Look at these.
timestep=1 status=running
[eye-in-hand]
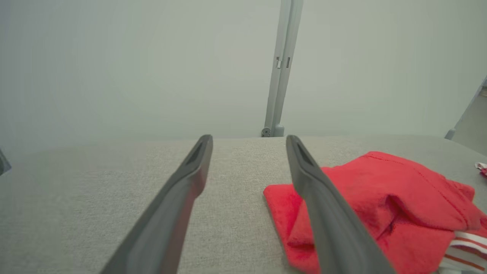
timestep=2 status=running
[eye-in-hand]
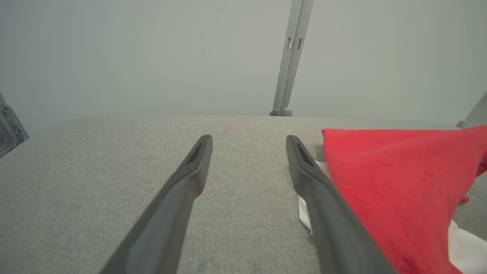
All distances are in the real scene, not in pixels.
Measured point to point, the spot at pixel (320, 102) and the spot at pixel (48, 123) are 1044 millimetres apart.
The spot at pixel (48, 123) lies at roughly 659 millimetres from the camera.
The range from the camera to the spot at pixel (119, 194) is 214 millimetres.
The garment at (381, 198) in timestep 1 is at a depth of 145 millimetres.
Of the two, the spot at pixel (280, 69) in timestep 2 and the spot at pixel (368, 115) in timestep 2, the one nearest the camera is the spot at pixel (280, 69) in timestep 2.
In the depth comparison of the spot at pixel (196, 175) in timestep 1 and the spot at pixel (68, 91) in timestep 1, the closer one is the spot at pixel (196, 175) in timestep 1.
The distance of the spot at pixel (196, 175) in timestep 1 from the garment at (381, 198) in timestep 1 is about 149 millimetres.
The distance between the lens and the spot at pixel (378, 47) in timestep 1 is 646 millimetres.
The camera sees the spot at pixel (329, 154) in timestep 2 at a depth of 248 millimetres.
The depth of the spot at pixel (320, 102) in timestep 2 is 751 millimetres.
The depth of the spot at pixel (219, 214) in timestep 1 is 229 millimetres.
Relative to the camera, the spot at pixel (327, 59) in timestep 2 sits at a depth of 657 millimetres.
